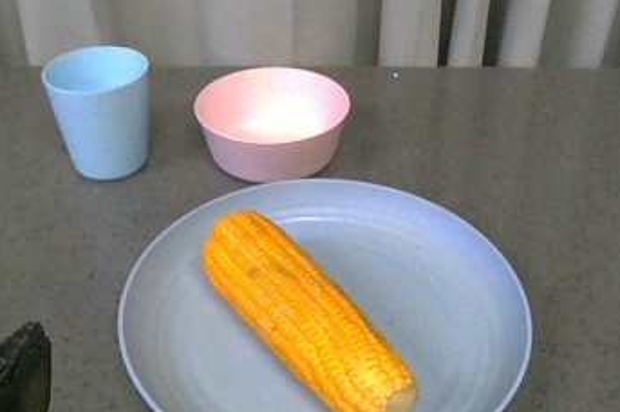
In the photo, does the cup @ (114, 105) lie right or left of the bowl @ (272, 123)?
Left.
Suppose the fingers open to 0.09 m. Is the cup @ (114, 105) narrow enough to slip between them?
Yes.
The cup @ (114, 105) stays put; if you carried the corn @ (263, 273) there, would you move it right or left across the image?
Left.
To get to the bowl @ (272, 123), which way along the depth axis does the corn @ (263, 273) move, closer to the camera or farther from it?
Farther.
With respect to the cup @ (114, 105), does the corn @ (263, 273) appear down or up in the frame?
Down.
